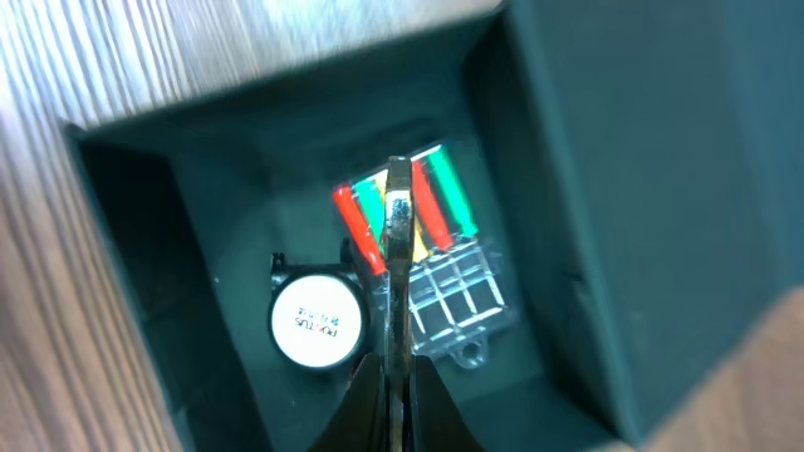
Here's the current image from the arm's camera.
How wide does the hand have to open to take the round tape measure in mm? Approximately 46 millimetres
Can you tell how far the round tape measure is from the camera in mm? Approximately 199 millimetres
